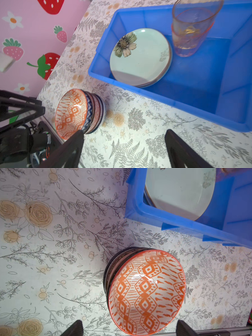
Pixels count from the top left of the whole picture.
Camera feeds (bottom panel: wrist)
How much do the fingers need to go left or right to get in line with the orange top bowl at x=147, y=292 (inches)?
1.3 inches to the right.
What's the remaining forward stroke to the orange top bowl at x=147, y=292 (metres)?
0.096 metres.
